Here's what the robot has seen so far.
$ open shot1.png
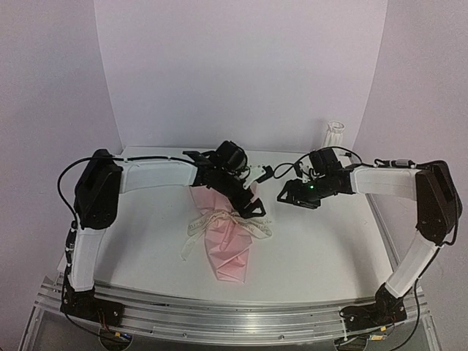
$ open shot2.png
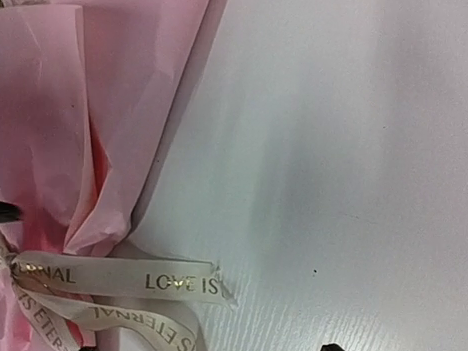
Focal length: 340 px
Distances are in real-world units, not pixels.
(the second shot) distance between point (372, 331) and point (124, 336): 17.0 cm
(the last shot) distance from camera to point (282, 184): 18.7 cm
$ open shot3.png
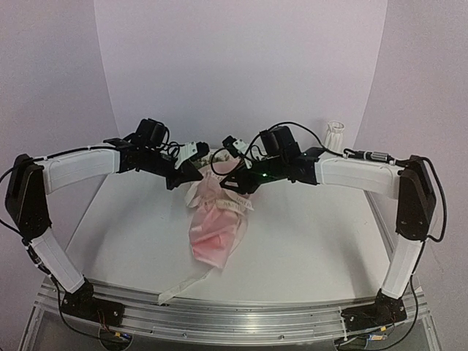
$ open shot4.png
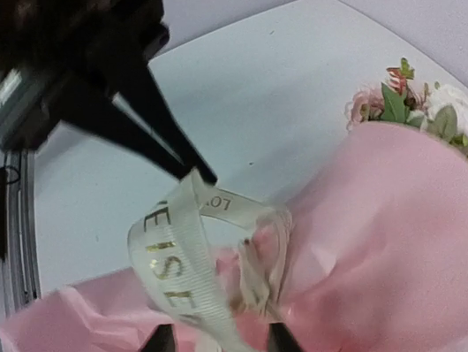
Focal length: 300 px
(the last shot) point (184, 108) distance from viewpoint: 45.5 cm
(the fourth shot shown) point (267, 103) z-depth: 42.6 cm
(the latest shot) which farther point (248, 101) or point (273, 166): Point (248, 101)
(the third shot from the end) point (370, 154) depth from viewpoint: 16.8 cm
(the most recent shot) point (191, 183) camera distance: 12.4 cm
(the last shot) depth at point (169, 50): 56.5 cm
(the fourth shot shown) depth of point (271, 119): 40.6 cm
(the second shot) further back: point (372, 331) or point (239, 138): Point (239, 138)
